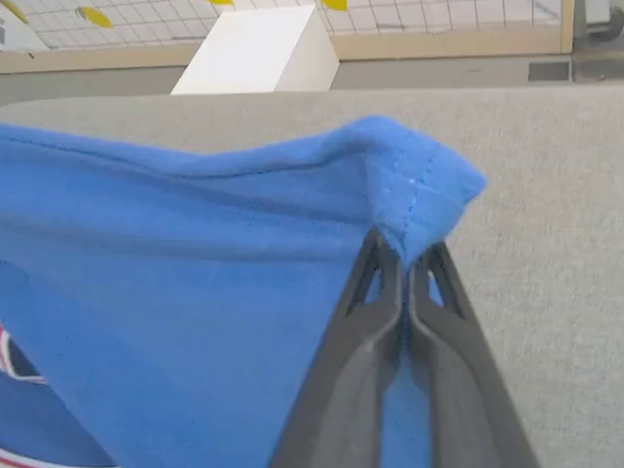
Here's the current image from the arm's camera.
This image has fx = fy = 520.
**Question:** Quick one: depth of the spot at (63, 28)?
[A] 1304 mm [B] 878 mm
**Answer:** A

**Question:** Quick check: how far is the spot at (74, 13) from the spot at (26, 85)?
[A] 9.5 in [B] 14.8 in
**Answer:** B

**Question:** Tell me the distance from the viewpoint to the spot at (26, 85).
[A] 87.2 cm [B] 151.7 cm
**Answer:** B

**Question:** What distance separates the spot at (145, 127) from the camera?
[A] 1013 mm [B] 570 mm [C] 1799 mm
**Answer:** B

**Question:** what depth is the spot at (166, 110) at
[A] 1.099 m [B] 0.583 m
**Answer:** B

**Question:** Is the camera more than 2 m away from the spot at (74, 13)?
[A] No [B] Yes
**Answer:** A

